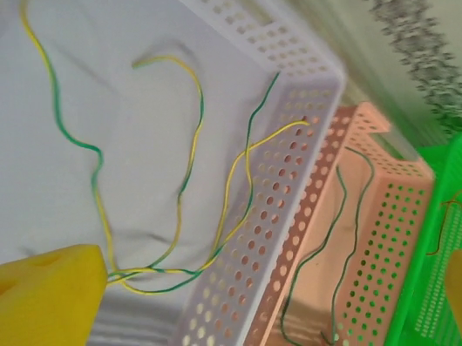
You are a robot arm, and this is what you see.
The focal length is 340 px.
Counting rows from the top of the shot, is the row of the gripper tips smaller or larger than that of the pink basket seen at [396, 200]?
larger
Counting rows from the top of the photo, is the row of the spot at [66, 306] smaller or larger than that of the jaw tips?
larger
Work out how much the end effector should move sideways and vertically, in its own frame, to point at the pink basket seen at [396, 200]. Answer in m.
right 0.175 m; down 0.225 m
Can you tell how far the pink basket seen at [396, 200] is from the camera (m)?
roughly 0.497 m
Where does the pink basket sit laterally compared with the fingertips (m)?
right 0.175 m
